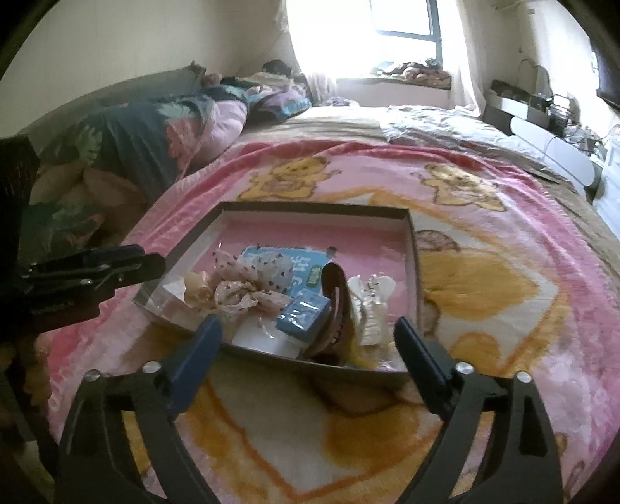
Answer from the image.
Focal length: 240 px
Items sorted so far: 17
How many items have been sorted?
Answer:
17 items have been sorted so far.
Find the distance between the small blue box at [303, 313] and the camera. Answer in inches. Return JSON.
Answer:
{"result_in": 7.5}
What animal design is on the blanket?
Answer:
Teddy bears
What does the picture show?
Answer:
A shallow open box of small items, including a dotted fabric accessory and a small blue packet, sits on a patterned pink and yellow blanket on a bed, with dark gripper parts at the edges of the view.
